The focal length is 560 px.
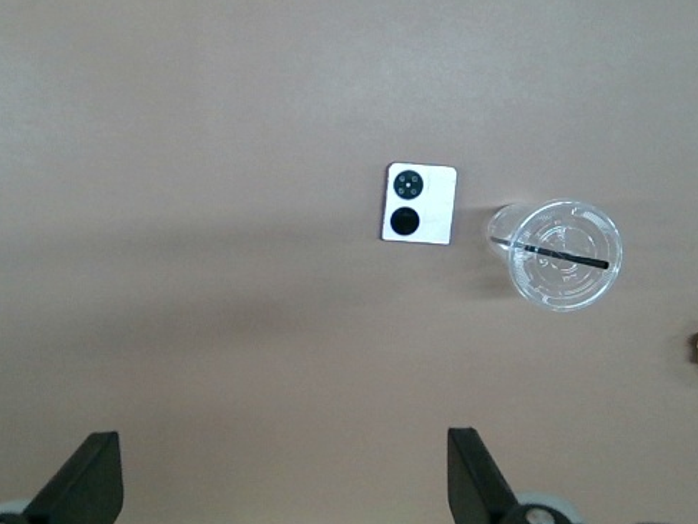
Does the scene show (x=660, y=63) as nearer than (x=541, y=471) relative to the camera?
Yes

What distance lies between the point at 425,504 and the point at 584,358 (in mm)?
260

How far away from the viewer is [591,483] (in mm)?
693

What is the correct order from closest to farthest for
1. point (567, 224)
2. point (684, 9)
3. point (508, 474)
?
point (567, 224), point (684, 9), point (508, 474)

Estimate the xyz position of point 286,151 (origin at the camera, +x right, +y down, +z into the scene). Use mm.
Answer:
(-69, -122, 600)

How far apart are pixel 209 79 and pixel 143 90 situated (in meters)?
0.07

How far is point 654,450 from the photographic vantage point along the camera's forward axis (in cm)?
68.6

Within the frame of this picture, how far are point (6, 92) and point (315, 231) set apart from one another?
0.37 metres

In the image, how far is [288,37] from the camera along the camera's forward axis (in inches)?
22.60

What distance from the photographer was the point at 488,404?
0.67m

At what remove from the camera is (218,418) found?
66.5 cm

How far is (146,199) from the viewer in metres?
0.61

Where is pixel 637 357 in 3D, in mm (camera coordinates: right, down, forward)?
(333, 109, 660)

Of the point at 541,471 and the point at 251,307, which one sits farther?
the point at 541,471

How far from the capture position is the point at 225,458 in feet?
2.22

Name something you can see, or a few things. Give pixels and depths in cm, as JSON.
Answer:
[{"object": "black straw", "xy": [561, 255], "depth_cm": 49.3}]

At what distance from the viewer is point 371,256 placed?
62.7cm

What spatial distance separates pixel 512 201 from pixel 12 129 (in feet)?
1.84
